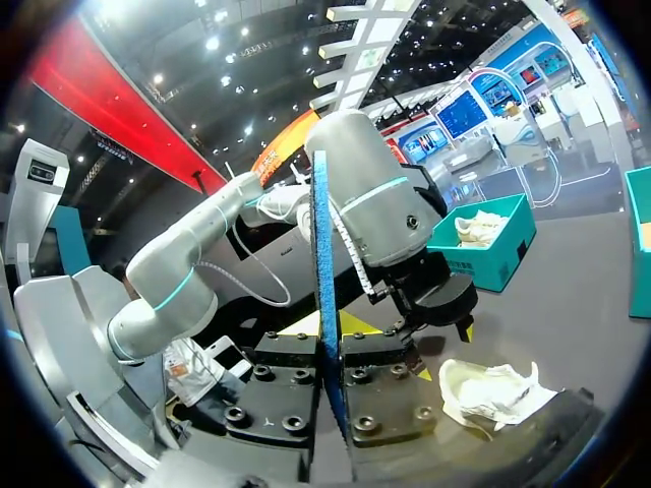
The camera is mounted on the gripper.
(1) Please tell me the depth of the point at (230, 358) as seen from the camera. (Unit: metres) Reply in plain English.
Solution: The image puts the point at (230, 358) at a depth of 1.92 m.
(2) So which is further, the point at (244, 266) or the point at (320, 72)? Reply in plain English.
Solution: Depth comparison of the point at (244, 266) and the point at (320, 72): the farther is the point at (320, 72).
(3) how far away is the point at (395, 136) from the point at (320, 72)
(Unit: metres) Reply in plain English.
Solution: Measured in 3D, the distance from the point at (320, 72) to the point at (395, 136) is 3.52 m.
(4) depth of the point at (475, 159)
(Unit: metres) Reply in plain English.
Solution: The z-distance from the camera to the point at (475, 159) is 5.24 m.
